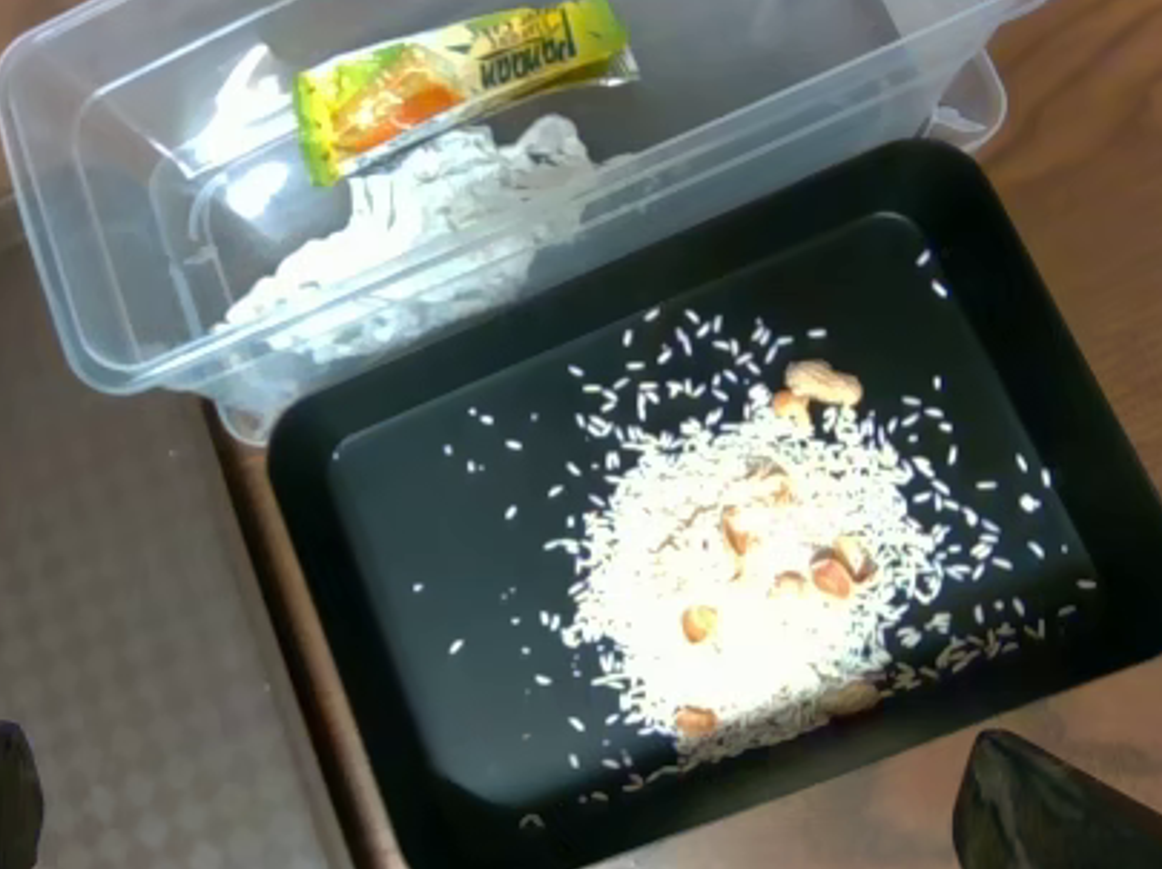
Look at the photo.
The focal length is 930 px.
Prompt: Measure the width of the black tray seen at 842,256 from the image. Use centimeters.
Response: Approximately 27.5 centimeters.

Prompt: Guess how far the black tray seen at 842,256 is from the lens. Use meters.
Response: Approximately 0.356 meters.

